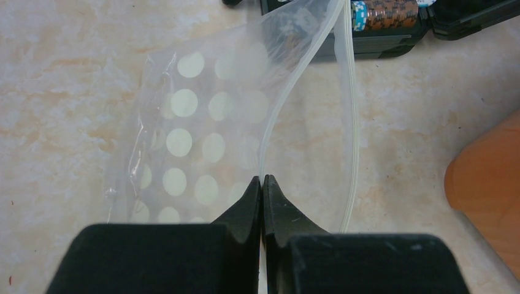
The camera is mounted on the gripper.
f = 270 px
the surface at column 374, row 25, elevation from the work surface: 57 millimetres
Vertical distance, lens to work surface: 331 millimetres
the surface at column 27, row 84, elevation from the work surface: 0 millimetres
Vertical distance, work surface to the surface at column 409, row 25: 54 millimetres
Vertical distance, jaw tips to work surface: 182 millimetres
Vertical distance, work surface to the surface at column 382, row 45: 37 millimetres
